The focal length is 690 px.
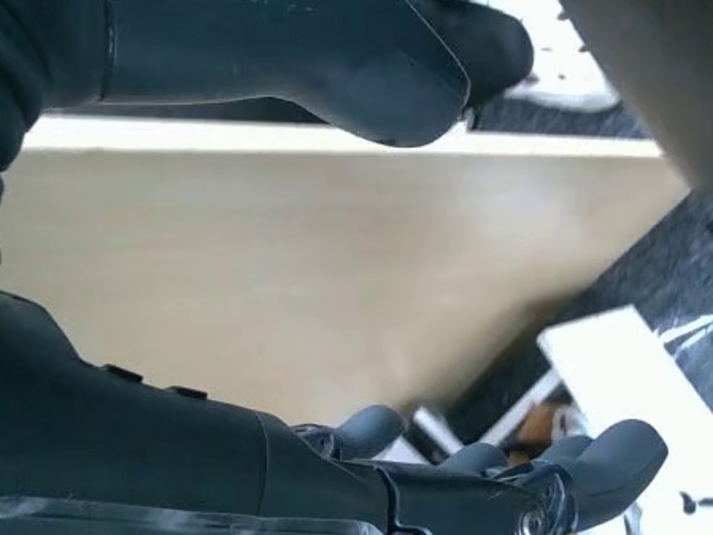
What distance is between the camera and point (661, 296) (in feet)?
2.027

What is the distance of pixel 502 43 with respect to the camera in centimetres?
58.4

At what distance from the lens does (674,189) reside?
0.562 m

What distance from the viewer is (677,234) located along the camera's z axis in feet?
1.962

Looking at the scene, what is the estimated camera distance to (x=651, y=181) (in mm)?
528

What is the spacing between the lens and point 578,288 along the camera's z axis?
664 millimetres

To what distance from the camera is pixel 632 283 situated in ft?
2.093

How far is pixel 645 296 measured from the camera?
2.066 ft

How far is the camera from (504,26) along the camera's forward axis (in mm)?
591
